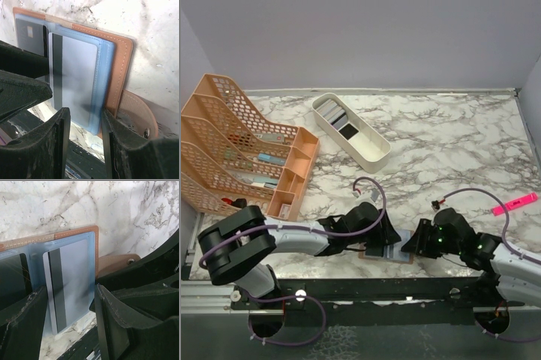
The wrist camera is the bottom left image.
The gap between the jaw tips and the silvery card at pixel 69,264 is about 2 centimetres.
